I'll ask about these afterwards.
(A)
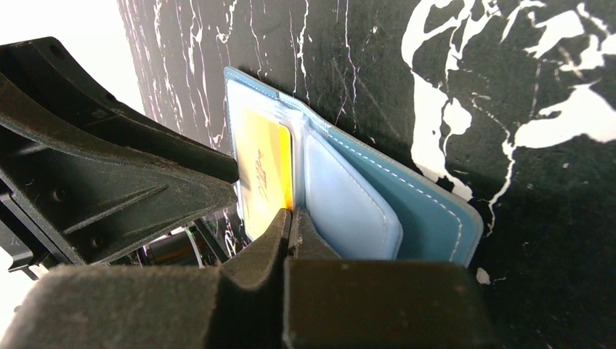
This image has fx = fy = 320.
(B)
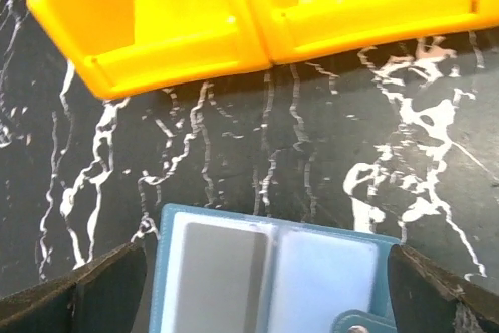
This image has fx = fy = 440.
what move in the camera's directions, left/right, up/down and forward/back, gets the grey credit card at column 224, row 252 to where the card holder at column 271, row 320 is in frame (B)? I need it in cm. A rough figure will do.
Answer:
3 cm to the right, 4 cm down, 1 cm back
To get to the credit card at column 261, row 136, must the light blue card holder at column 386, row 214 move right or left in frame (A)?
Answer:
left
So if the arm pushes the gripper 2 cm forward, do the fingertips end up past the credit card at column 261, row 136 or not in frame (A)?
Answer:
no
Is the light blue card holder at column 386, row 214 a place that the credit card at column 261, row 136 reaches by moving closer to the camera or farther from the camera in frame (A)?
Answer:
closer
